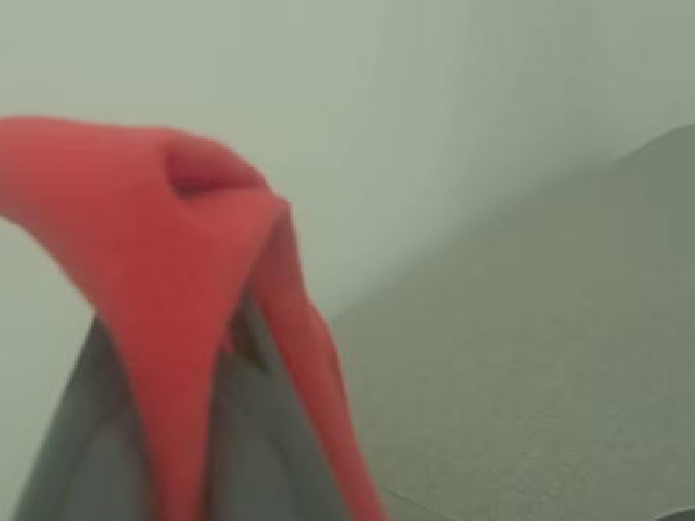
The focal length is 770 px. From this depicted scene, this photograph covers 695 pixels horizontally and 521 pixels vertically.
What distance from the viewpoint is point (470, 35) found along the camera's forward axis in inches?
40.78

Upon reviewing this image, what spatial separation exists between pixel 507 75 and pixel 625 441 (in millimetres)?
689

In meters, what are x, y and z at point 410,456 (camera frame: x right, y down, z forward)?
(0.044, 0.139, 0.582)

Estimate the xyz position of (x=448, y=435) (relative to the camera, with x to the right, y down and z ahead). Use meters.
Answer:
(0.072, 0.126, 0.593)

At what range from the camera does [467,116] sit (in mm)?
1079

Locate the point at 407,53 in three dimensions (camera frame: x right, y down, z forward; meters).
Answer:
(0.074, -0.252, 0.943)

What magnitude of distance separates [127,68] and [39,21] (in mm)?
95

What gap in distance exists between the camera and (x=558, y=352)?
2.209ft

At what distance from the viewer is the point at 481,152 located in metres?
1.137

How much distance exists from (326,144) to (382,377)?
1.019ft

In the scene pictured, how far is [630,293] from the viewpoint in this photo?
0.763m

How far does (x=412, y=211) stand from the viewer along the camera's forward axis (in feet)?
3.389

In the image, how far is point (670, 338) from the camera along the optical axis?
684mm

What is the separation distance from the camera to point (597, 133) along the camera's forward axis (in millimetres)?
1434

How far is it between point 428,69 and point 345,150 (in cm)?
17.3

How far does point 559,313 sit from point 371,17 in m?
0.385

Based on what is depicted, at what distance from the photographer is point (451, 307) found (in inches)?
29.90

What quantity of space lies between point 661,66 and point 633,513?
1.156 metres
